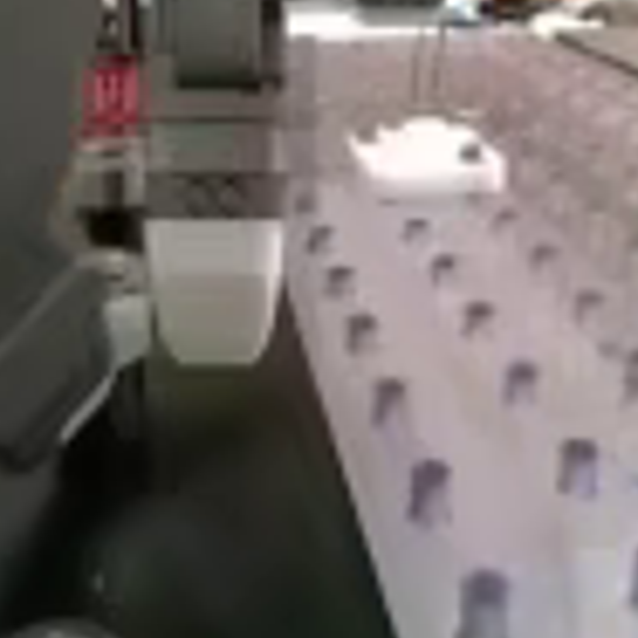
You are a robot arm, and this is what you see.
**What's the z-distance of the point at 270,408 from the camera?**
~146 millimetres.

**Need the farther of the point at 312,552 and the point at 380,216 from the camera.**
The point at 380,216.

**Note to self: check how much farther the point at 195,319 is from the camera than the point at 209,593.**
~22 millimetres.

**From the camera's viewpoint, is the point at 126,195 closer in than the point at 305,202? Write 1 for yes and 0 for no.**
1

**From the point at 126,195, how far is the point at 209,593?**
~101 millimetres.

